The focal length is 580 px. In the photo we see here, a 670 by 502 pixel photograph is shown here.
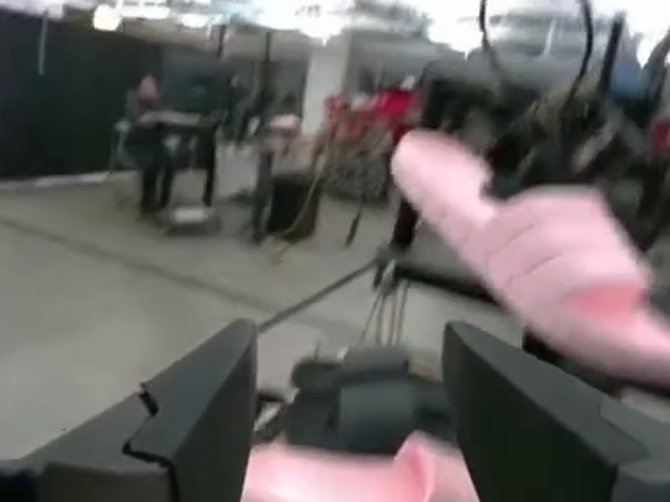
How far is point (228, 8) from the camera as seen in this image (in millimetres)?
4374

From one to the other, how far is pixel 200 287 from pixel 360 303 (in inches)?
34.32

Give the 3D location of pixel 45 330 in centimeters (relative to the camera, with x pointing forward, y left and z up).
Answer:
(252.2, 130.9, -35.8)

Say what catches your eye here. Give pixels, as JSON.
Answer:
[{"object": "lifted pink slide", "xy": [544, 266]}]

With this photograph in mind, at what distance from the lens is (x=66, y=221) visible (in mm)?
3891

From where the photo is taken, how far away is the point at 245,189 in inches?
187.07

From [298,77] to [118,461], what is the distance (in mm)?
4673

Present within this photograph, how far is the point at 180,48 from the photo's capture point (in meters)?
4.438

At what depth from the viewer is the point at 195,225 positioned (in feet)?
13.238

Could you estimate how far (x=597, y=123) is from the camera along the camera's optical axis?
475mm

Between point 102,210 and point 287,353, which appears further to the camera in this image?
point 102,210

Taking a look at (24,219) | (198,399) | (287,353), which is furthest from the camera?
(24,219)

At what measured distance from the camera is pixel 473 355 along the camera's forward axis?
9.2cm

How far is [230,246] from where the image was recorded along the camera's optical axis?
370.8cm

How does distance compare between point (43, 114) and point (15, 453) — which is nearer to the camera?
point (15, 453)

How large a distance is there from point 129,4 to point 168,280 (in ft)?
8.445

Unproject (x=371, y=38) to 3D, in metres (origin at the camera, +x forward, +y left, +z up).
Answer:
(4.406, -0.271, 1.627)

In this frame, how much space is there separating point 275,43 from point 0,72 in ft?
7.122
